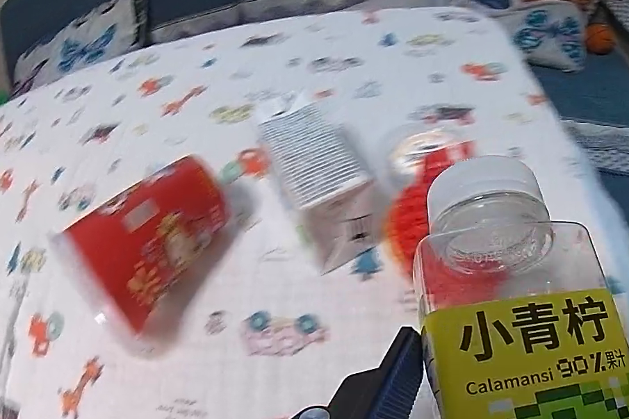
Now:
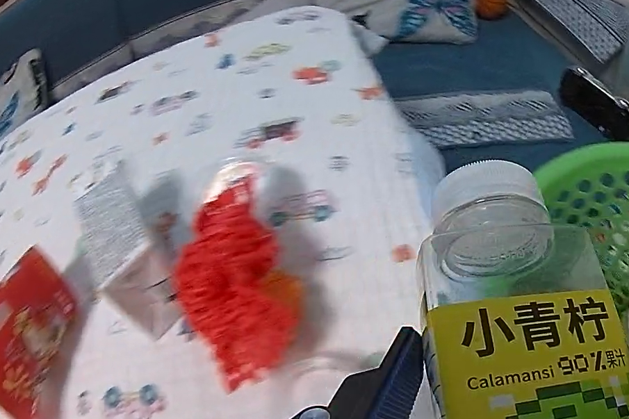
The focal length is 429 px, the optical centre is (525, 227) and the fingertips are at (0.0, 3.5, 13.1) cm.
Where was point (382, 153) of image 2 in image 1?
[553, 153]
